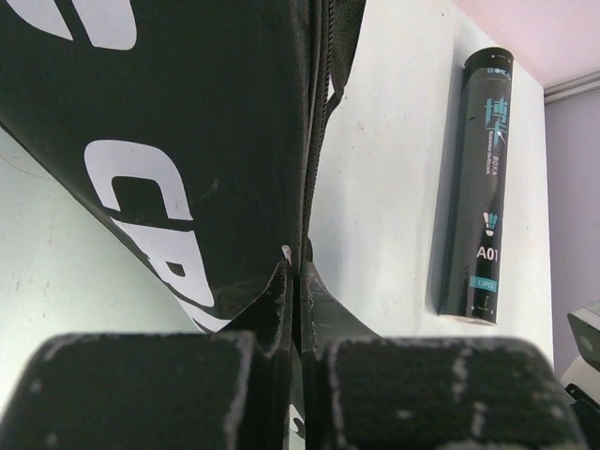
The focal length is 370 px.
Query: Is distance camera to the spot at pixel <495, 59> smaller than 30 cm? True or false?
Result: false
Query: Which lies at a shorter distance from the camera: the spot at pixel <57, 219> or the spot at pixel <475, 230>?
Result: the spot at pixel <57, 219>
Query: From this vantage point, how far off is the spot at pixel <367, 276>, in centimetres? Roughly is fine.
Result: 40 cm
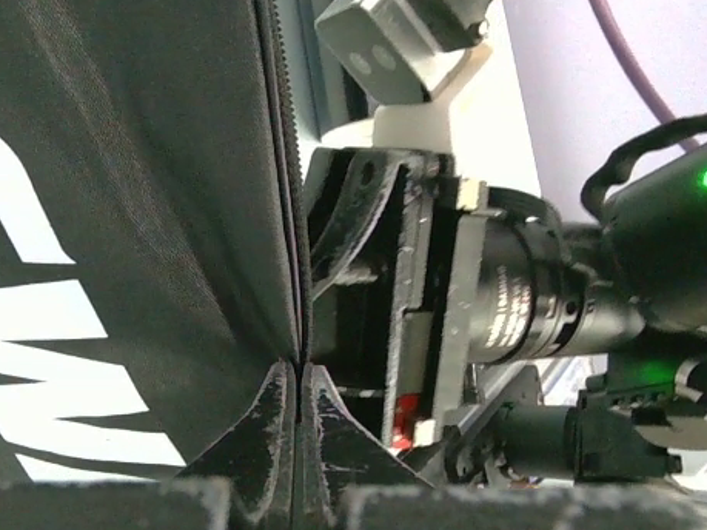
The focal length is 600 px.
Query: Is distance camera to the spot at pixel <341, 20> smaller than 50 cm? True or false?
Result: true
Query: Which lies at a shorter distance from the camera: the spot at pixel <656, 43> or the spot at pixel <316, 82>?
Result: the spot at pixel <316, 82>
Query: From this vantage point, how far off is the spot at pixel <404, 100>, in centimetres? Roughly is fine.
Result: 21 cm
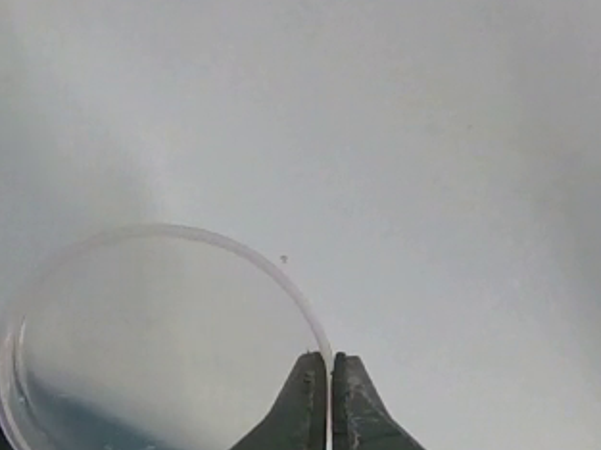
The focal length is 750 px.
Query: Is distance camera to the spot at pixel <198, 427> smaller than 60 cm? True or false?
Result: true
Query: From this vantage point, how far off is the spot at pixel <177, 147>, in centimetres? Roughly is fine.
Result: 25 cm
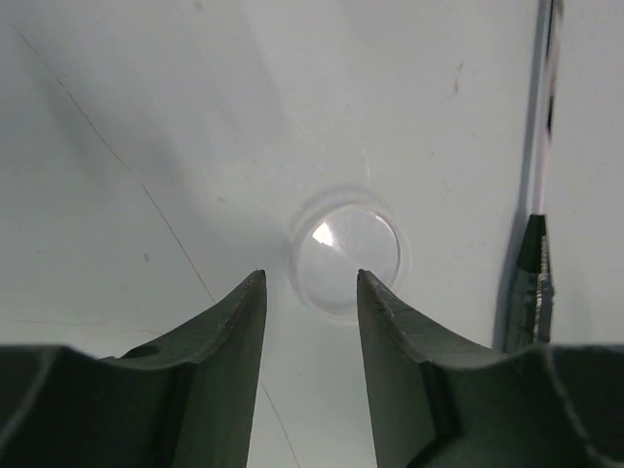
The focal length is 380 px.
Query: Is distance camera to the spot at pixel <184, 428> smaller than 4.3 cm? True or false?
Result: false
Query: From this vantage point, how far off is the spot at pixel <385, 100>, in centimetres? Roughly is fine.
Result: 21 cm
